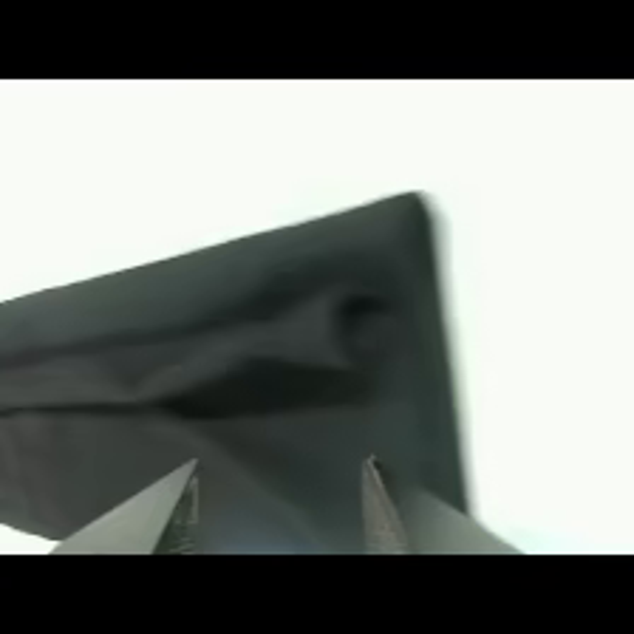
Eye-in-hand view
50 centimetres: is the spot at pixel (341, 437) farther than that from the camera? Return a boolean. false
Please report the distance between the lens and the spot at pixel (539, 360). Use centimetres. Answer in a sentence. The camera sees the spot at pixel (539, 360) at a depth of 22 centimetres.
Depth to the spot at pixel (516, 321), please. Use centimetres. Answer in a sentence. The estimated depth of the spot at pixel (516, 321) from the camera is 22 centimetres.
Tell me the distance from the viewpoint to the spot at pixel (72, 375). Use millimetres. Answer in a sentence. The distance between the lens and the spot at pixel (72, 375) is 348 millimetres.
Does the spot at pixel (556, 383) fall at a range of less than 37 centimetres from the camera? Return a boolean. true
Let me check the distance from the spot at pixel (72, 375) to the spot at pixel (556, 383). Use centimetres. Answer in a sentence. The distance from the spot at pixel (72, 375) to the spot at pixel (556, 383) is 24 centimetres.
